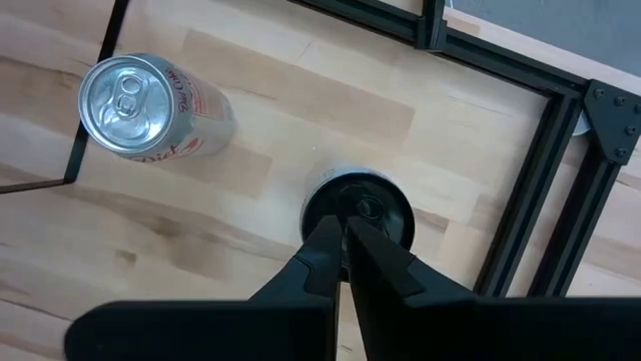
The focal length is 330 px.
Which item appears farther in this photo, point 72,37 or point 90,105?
point 72,37

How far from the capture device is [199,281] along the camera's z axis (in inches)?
12.57

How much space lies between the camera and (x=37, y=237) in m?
0.31

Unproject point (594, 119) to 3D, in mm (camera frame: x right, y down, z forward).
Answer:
(245, -51, 285)

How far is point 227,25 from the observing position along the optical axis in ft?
0.98

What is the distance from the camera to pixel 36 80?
0.30 m

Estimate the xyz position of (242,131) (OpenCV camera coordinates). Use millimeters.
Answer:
(-71, -43, 306)

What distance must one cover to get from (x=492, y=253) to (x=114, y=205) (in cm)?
36.8

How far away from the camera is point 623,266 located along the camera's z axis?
12.17 inches

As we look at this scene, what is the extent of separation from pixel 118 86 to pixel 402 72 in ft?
0.75

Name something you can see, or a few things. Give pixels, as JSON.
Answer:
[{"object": "dark-topped can", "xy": [357, 213]}]

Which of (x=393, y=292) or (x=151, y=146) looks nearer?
(x=393, y=292)

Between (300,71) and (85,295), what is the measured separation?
305 mm

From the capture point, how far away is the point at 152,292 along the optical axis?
12.60 inches

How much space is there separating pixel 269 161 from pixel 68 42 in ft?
0.71

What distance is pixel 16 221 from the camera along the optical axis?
0.31 meters

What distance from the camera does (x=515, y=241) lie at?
29.9 cm
